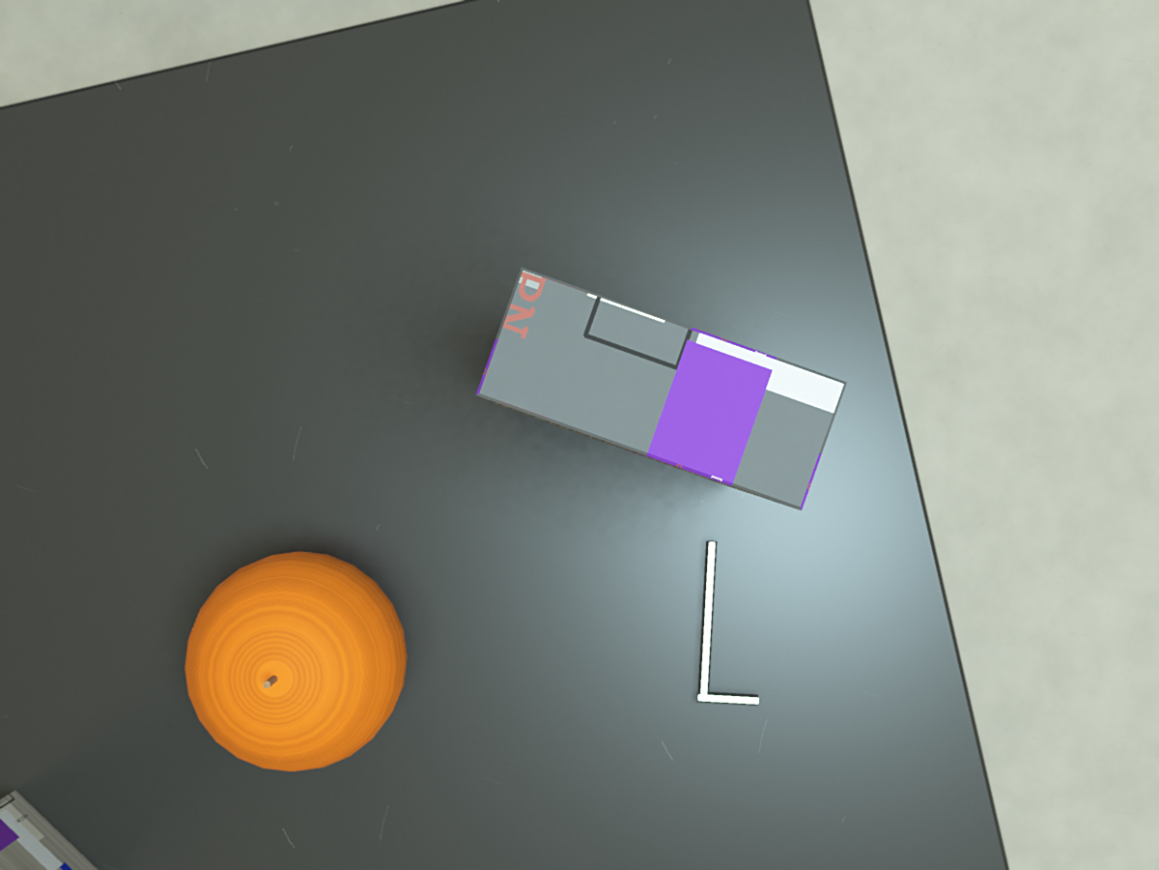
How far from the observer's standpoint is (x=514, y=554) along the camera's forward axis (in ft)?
1.651

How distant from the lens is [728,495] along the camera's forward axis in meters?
0.503

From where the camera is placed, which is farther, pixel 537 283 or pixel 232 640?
pixel 232 640

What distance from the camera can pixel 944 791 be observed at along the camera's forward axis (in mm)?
503

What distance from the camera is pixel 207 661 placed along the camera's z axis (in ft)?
1.434

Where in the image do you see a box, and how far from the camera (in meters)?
(661, 389), 0.337 meters

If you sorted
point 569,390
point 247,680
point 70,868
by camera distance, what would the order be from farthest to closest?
point 70,868, point 247,680, point 569,390

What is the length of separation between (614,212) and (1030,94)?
85.7 cm

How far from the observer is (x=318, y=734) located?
43.7cm

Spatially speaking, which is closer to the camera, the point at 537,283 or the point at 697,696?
the point at 537,283

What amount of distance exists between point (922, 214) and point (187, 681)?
942mm

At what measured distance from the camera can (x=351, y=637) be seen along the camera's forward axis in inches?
17.30

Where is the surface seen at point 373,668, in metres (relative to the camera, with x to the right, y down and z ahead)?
(-0.072, 0.081, 0.443)

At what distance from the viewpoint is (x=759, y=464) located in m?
0.337

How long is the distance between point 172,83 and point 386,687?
0.826 feet

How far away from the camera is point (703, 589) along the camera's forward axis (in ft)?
1.651

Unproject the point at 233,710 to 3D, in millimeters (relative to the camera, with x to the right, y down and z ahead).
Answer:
(-118, 94, 434)

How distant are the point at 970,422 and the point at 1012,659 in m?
0.229
